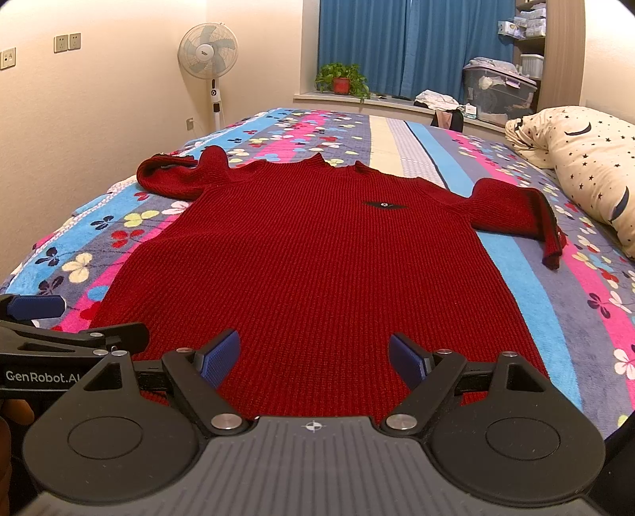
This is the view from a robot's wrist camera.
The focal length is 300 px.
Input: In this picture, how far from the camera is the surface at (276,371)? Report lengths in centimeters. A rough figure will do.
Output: 25
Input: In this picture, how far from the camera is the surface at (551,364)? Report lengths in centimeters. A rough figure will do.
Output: 25
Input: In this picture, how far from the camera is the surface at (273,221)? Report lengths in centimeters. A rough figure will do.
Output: 44
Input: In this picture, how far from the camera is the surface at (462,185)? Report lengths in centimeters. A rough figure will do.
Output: 71
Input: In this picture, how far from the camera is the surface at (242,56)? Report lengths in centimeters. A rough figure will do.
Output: 179
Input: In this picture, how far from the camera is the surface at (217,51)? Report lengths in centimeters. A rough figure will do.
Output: 155
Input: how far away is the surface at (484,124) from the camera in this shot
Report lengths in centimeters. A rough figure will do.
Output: 176
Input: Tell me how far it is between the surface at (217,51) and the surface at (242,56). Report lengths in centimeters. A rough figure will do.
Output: 29
